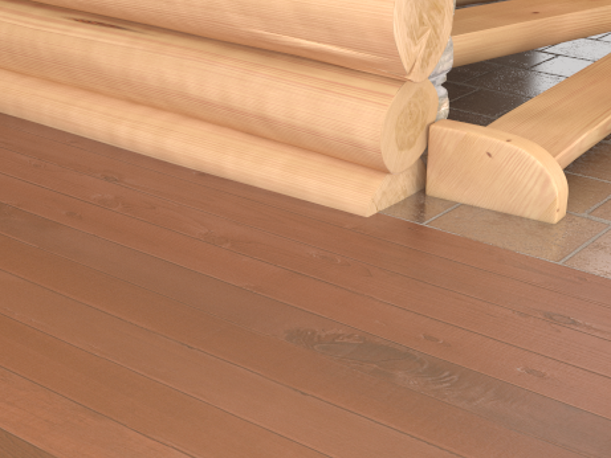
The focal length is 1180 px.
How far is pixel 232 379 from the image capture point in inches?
121

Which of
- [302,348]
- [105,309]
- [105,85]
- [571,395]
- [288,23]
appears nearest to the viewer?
[571,395]

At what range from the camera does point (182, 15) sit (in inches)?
173

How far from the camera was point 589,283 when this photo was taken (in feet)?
11.9

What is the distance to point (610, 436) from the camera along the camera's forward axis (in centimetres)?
283

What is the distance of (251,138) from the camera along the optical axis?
14.6 ft

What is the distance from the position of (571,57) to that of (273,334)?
136 inches

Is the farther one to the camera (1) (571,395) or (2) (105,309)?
(2) (105,309)

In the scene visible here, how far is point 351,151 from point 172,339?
1.15 meters

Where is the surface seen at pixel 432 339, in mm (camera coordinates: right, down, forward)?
(356, 310, 3280)

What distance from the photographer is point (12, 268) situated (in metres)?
3.69

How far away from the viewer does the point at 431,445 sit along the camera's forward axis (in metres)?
2.79

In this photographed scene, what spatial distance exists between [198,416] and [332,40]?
1598mm

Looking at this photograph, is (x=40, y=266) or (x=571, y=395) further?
(x=40, y=266)

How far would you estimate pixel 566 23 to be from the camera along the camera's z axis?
16.8ft

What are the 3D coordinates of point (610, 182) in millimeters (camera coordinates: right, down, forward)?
(1159, -178, 4461)

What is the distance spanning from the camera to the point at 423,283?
3615 mm

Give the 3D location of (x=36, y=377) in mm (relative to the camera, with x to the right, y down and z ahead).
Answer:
(-702, 389, 3067)

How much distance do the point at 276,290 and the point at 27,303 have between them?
0.74 m

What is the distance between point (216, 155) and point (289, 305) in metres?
1.15

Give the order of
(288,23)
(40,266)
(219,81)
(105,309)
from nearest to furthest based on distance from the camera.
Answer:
(105,309)
(40,266)
(288,23)
(219,81)

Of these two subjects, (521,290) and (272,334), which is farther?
(521,290)

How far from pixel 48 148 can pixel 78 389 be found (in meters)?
1.94
